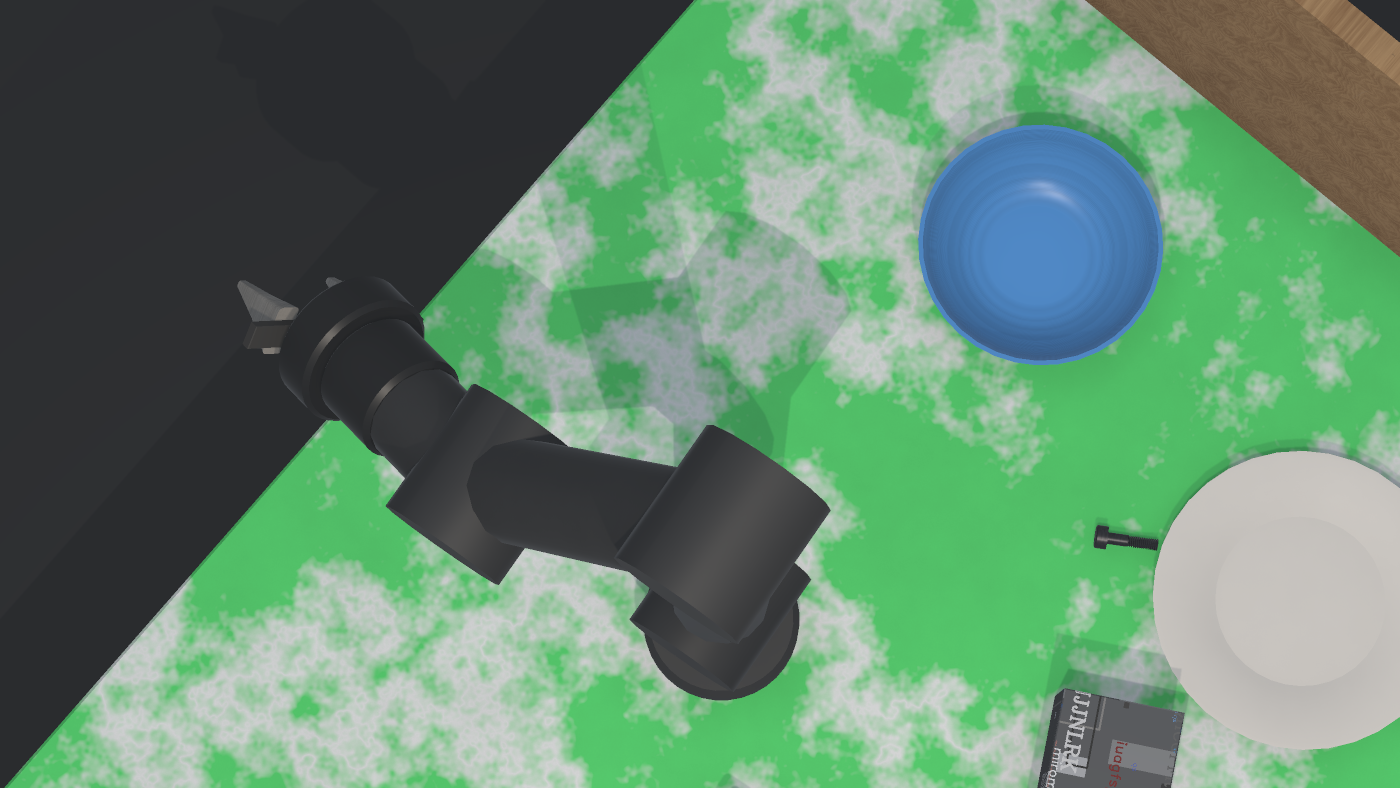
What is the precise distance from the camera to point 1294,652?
241.6 centimetres

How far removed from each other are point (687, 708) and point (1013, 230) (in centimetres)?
38.1

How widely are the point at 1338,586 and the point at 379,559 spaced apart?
2.050ft

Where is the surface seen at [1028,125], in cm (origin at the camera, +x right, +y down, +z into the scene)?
(21.4, -17.5, 243.1)

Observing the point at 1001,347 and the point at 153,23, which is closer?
the point at 1001,347

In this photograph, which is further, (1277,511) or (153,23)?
(153,23)

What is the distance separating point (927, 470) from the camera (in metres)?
2.440

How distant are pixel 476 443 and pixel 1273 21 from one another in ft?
1.856

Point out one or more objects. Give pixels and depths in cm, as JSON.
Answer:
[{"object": "plate", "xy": [1287, 599], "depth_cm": 242.1}]

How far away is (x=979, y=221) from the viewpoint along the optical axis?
2.459m

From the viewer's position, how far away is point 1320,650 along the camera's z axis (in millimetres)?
2416

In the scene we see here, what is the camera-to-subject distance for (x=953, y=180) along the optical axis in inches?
95.93

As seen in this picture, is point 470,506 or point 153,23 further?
point 153,23

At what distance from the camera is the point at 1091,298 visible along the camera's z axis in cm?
244.9

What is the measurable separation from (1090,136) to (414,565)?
0.523 metres

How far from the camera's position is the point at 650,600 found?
224.6 centimetres

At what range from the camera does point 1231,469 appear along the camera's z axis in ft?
7.949

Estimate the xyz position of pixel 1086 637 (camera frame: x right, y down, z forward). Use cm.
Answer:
(25.1, 15.8, 242.3)
